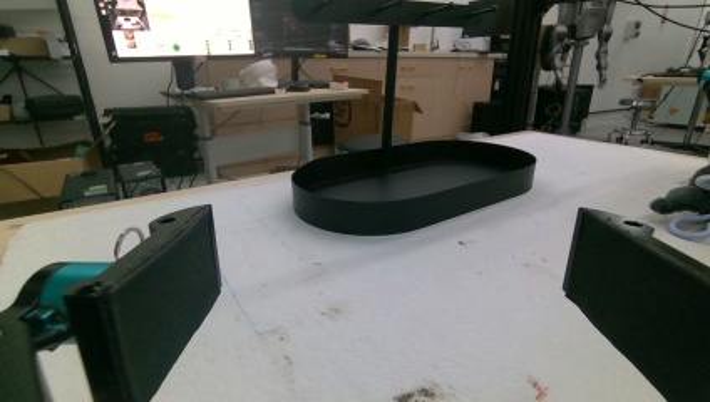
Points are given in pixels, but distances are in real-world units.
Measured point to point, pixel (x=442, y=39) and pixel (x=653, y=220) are 316.6 cm apart.
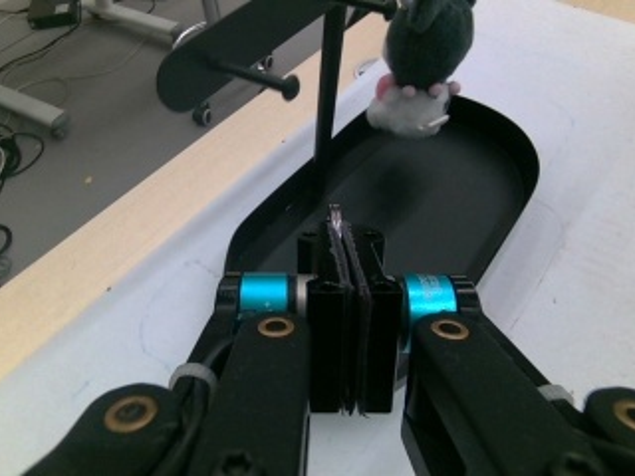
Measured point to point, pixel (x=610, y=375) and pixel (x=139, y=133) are 137.5 cm apart.
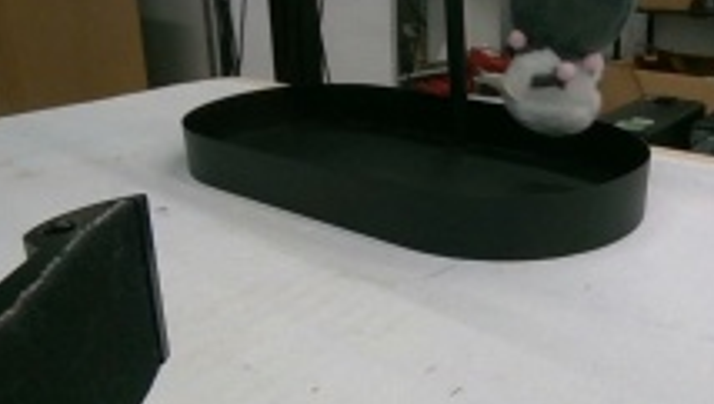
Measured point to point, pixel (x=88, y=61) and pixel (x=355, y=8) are 89.8 cm apart.
